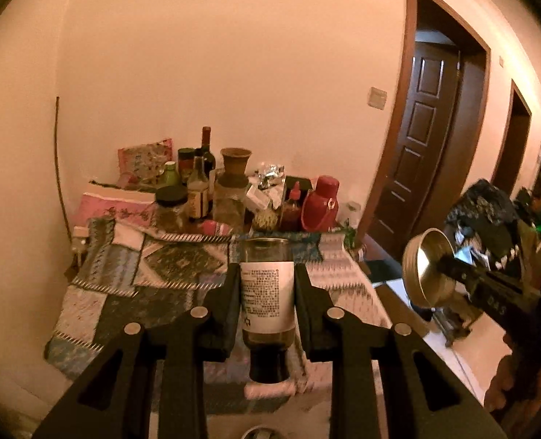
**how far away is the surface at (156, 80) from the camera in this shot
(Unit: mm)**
620mm

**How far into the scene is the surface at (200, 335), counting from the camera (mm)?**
68mm

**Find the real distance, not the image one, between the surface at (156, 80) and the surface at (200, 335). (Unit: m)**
0.869m

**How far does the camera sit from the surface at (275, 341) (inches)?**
3.6in

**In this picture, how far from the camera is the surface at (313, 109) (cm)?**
78.5cm

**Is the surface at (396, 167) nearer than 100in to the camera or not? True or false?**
true

